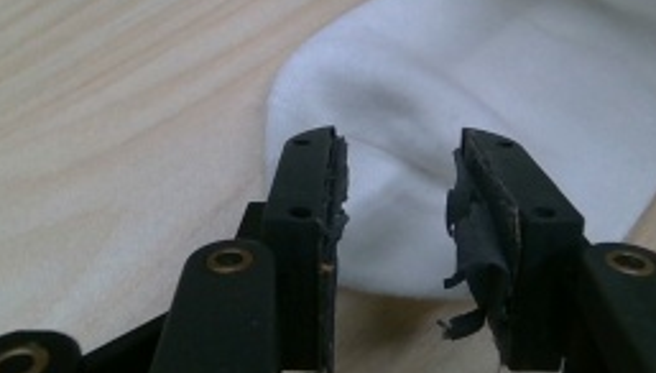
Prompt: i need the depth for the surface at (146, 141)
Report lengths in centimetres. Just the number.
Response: 13.1

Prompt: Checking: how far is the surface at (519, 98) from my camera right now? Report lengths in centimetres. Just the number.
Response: 13.5

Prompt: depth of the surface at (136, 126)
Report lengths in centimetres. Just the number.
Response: 13.3

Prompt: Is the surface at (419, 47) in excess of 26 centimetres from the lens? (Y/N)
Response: N

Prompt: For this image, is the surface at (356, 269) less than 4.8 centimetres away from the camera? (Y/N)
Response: N

